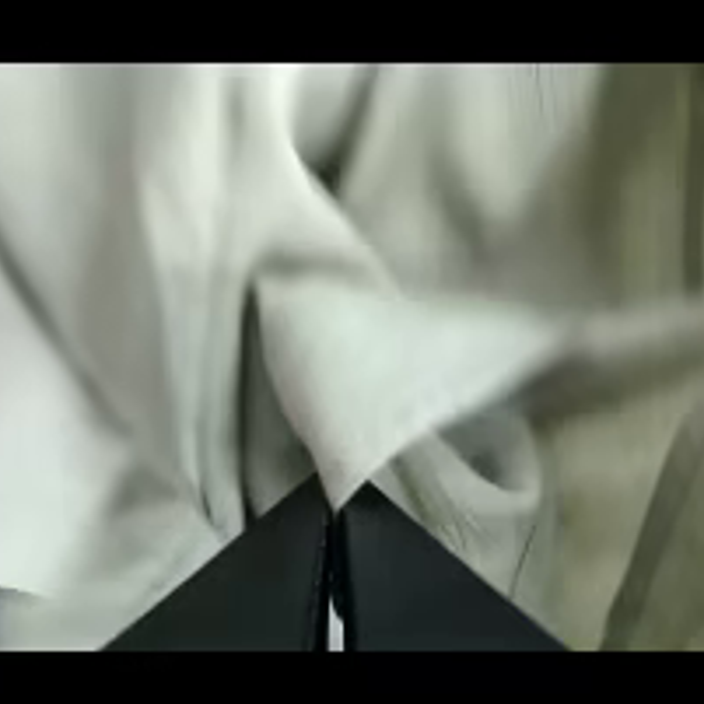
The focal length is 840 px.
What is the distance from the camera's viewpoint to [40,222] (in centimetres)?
15.5

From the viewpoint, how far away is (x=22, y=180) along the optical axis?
0.151 meters

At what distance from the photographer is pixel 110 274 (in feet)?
0.529

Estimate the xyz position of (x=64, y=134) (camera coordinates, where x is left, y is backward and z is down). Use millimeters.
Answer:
(52, -151, -40)

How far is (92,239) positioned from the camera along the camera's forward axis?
159mm

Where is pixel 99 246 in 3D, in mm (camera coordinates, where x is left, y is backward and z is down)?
(48, -159, -20)

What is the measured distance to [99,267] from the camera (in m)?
0.161

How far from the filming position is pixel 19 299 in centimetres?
16.0

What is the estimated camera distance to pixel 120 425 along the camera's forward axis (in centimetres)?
17.3

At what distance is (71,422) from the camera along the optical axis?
0.171m

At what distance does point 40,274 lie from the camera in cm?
15.8
